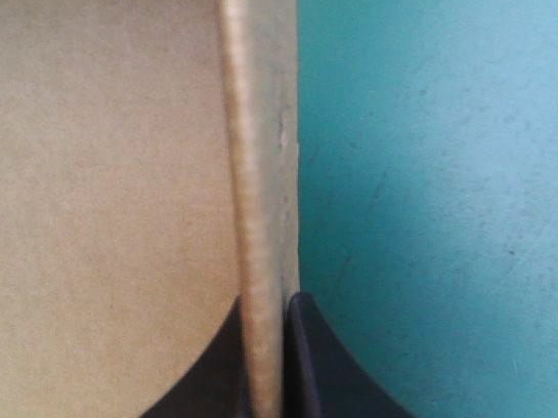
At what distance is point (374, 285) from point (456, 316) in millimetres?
47

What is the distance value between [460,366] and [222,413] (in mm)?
240

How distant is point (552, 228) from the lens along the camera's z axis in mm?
273

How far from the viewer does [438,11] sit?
0.309 m

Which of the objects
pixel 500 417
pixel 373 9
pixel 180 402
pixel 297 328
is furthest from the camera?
pixel 373 9

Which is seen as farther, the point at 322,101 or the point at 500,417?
the point at 322,101

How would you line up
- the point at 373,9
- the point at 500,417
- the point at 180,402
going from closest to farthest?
the point at 180,402 < the point at 500,417 < the point at 373,9

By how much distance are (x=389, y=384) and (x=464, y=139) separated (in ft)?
0.479

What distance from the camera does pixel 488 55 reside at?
11.63 inches

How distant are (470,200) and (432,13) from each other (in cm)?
11.7

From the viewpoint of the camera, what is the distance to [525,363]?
0.269 m

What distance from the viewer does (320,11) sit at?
0.337 meters

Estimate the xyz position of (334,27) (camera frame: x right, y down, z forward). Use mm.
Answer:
(36, -120, 333)

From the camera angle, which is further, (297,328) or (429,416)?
(429,416)

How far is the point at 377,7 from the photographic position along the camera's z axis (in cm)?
32.4

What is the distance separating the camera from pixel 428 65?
1.008 ft

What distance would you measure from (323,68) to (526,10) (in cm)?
12.1

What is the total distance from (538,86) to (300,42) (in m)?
0.147

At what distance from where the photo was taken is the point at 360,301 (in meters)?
0.303

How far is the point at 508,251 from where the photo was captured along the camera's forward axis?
0.914 feet

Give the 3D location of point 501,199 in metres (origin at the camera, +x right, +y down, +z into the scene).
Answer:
(0.122, -0.005, 0.283)

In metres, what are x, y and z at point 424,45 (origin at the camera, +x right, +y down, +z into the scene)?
(0.089, -0.100, 0.310)
